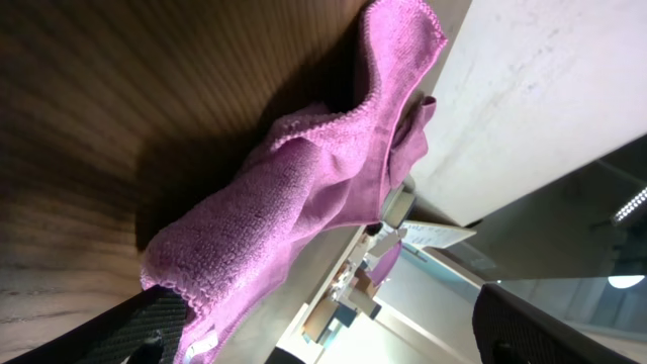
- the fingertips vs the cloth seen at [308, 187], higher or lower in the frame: lower
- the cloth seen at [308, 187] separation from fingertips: 0.058 meters
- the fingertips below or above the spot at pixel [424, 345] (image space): above
